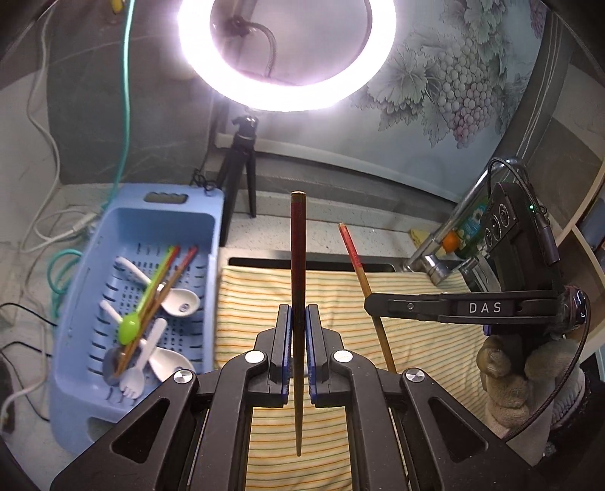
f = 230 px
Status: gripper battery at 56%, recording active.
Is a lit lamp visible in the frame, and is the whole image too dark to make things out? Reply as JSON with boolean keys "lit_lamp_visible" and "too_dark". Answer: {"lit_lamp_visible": true, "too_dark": false}
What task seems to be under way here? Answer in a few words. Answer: Picking up and sorting utensils
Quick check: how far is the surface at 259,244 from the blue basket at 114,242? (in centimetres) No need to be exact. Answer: distance from the surface at 259,244 to the blue basket at 114,242 is roughly 25 centimeters
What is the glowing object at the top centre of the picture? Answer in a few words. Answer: A ring light
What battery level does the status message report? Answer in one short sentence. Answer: The gripper battery is at 56%.
